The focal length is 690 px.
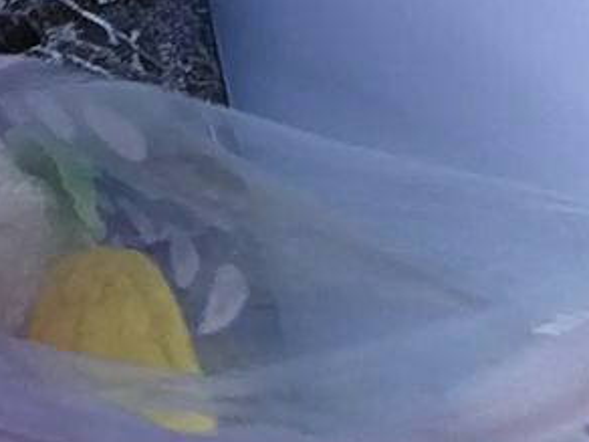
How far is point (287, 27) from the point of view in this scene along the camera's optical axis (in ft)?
2.237

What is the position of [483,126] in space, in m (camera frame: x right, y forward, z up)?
(0.167, 0.595, 0.083)

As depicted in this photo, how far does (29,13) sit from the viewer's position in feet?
1.345

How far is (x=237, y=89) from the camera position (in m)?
0.705

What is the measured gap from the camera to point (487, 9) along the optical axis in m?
0.594

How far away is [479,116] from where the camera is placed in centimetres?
59.7

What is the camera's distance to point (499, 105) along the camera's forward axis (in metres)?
0.589

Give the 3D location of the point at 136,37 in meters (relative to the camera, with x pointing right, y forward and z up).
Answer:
(-0.123, 0.513, 0.140)

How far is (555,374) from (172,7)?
0.549 metres

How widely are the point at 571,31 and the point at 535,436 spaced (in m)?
0.560

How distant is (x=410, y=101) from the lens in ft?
2.049

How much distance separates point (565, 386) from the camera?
0.082m

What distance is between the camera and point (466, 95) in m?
0.602

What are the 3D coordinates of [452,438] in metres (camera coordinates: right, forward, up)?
(0.020, 0.085, -0.028)
